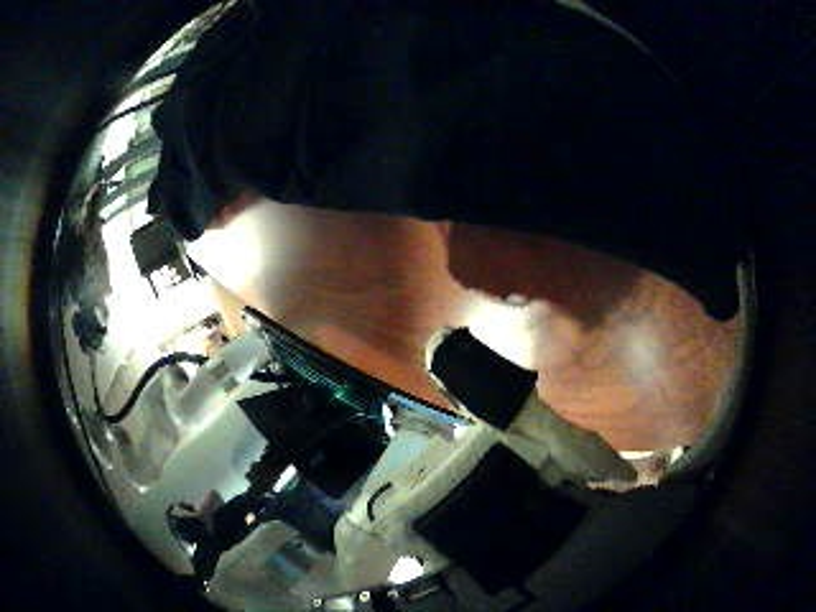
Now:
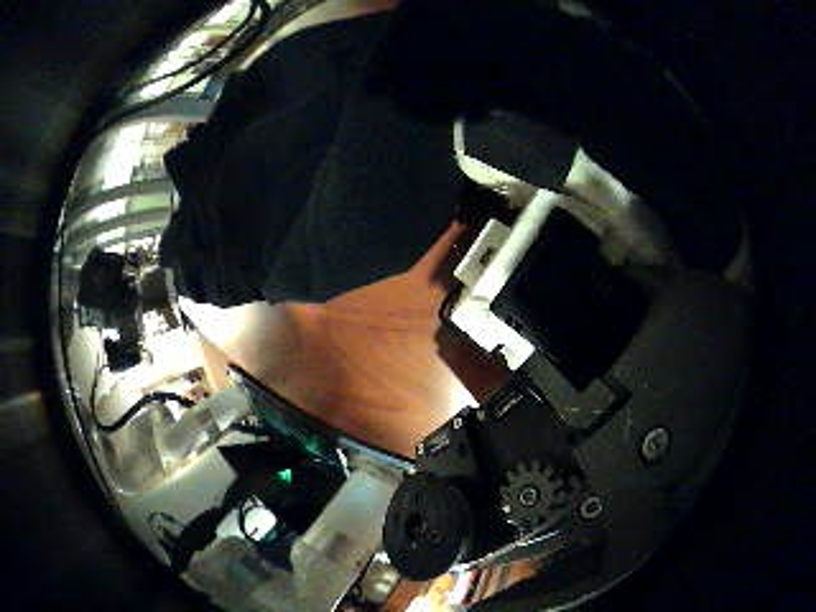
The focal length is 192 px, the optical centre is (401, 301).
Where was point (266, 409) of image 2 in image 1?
[289, 355]
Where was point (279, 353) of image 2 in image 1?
[324, 285]
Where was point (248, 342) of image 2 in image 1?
[266, 275]
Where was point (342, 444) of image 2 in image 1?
[390, 400]
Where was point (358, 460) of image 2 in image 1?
[407, 417]
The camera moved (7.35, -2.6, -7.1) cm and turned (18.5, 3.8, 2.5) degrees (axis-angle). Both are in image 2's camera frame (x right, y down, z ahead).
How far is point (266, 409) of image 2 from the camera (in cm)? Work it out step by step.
In image 1: (289, 355)
Lens distortion: too large to triangulate
Depth ≈ 37.7 cm
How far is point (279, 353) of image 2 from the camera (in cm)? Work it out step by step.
In image 1: (324, 285)
Lens distortion: too large to triangulate
Depth ≈ 17.4 cm
